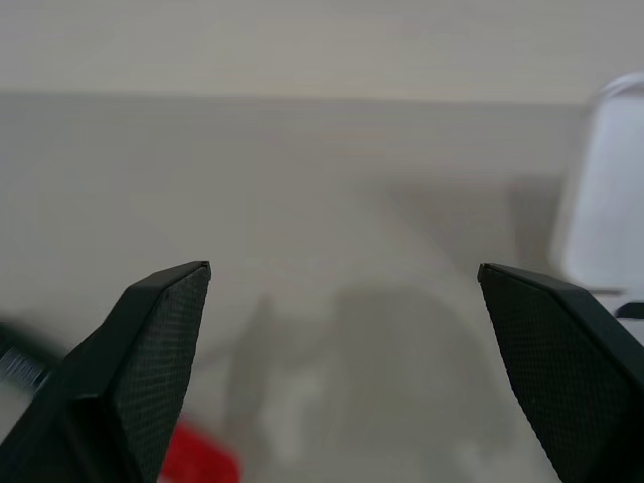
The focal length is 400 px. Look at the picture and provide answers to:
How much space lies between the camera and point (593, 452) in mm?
63

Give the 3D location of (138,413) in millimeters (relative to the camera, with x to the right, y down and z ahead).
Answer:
(-29, 27, 63)

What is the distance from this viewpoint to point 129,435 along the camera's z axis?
0.061 m

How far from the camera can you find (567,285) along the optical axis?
79mm

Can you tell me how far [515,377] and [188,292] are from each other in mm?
74

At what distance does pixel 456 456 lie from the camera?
0.352 feet

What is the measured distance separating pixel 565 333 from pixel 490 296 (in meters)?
0.031

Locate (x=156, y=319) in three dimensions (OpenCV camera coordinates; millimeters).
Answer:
(-28, 13, 69)

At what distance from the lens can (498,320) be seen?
0.096m

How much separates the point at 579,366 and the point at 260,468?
0.092 metres

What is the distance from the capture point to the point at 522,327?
0.083 m

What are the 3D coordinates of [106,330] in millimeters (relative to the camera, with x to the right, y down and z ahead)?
(-35, 14, 65)

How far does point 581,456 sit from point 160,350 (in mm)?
74

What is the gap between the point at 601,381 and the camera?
6.1 cm

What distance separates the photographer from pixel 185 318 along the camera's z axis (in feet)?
0.279

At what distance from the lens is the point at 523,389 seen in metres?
0.083

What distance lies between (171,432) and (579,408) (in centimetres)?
7.4

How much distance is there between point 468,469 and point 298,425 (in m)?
0.051
